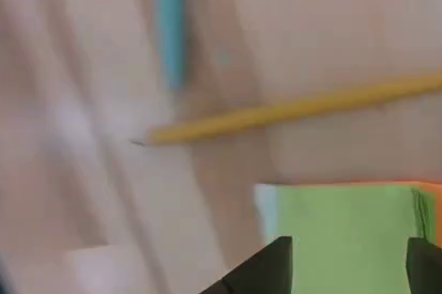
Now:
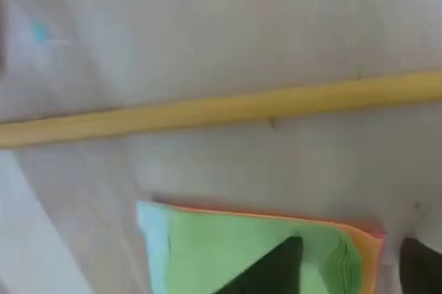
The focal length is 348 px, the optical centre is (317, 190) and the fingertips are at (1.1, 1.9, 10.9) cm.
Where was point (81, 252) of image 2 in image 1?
[222, 225]
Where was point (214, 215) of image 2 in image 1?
[316, 189]
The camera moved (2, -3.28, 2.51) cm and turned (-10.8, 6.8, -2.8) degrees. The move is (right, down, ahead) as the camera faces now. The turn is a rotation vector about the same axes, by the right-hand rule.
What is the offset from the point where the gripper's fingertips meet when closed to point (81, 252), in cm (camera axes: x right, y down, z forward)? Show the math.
Same point in image 1: (222, 225)
Lens distortion: small
Corrected for the turn = (222, 225) rotated by (10.8, -6.8, 2.8) degrees = (176, 153)
Disparity in y = 153 − 252 = -99 px
Pixels from centre = 153 − 190 = -37 px
Depth = (focal length × move down − pixels from centre × move ahead) / disparity = (348 × (-3.28) − (-37) × 2.51) / (-99) = (-1141.44 − (-92.87)) / (-99) = -1048.57 / (-99) = 10.6 cm
Right of the camera = (x − centre x) × depth / focal length = (81 − 317) × 10.6 / 348 = -7.2 cm
Down from the camera = (y − centre y) × depth / focal length = (252 − 190) × 10.6 / 348 = 1.9 cm
Offset = (right, down, depth) − fingertips = (-7.2, 1.9, 10.6) − (1.1, 1.9, 10.9) = (-8.3, 0.0, -0.3) cm
Between the fingers? no
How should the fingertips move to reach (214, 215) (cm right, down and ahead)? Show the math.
Same point in image 1: (316, 189)
Lens distortion: small
Corrected for the turn = (316, 189) rotated by (10.8, -6.8, 2.8) degrees = (276, 121)
Disparity in y = 121 − 215 = -94 px
Pixels from centre = 121 − 190 = -69 px
Depth = (focal length × move down − pixels from centre × move ahead) / disparity = (348 × (-3.28) − (-69) × 2.51) / (-94) = (-1141.44 − (-173.19)) / (-94) = -968.25 / (-94) = 10.3 cm
Right of the camera = (x − centre x) × depth / focal length = (214 − 317) × 10.3 / 348 = -3.0 cm
Down from the camera = (y − centre y) × depth / focal length = (215 − 190) × 10.3 / 348 = 0.7 cm
Offset = (right, down, depth) − fingertips = (-3.0, 0.7, 10.3) − (1.1, 1.9, 10.9) = (-4.1, -1.2, -0.6) cm
Between the fingers? maybe
